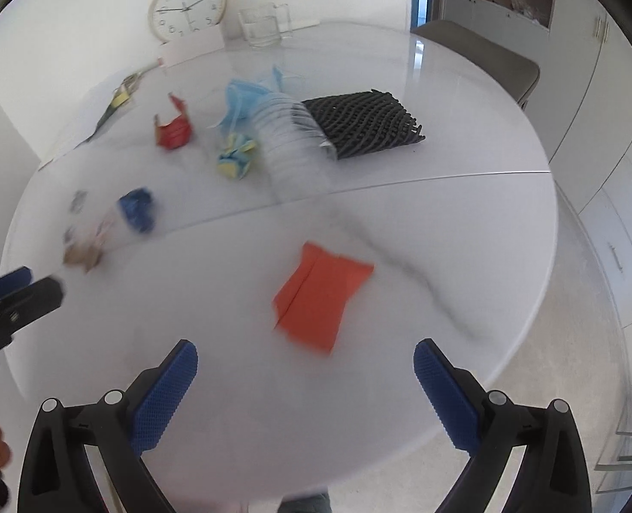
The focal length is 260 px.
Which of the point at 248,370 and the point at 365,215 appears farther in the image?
the point at 365,215

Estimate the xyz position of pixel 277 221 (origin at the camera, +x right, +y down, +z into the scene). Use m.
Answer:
(-0.034, -0.031, 0.229)

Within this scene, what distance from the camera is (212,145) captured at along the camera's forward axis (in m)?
0.297

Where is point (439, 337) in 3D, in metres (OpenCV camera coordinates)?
(0.090, 0.058, 0.172)

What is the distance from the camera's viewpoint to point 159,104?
40.5cm

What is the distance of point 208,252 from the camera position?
0.219 meters

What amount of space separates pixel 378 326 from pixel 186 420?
0.527 ft

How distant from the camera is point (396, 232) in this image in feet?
0.708

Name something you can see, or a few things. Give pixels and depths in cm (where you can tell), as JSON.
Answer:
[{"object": "orange folded paper", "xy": [322, 296], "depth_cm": 16.9}, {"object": "clear ribbed plastic cup", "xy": [292, 131]}, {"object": "chair", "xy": [485, 58]}]

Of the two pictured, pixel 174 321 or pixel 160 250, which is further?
pixel 160 250

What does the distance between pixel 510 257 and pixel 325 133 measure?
0.215 m

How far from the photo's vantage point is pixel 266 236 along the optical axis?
0.222m

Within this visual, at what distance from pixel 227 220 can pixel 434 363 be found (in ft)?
0.684

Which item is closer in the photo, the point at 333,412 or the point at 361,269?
the point at 333,412

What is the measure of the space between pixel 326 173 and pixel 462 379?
8.73 inches

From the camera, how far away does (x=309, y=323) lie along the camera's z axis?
6.32 inches

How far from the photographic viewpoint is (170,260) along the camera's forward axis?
0.719ft

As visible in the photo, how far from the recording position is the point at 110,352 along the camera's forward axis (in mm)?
178
